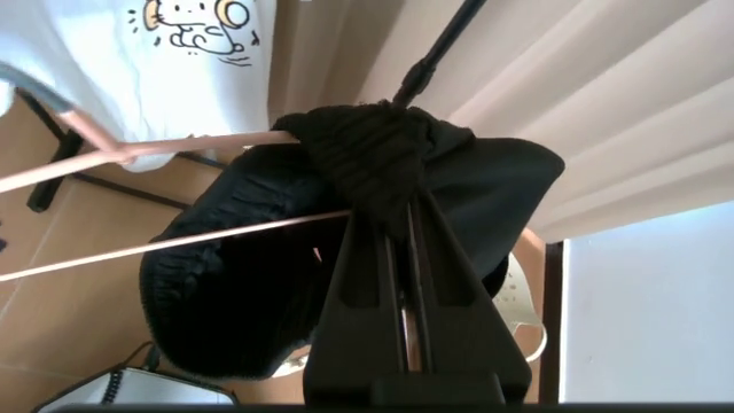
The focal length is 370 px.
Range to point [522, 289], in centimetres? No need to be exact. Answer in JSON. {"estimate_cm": 112}
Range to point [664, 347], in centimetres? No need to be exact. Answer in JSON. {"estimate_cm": 102}
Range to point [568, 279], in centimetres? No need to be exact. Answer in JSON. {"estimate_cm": 143}
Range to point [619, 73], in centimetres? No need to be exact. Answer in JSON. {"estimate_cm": 67}
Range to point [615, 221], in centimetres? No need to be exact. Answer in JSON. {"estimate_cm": 127}
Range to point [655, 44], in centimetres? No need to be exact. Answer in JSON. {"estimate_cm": 60}
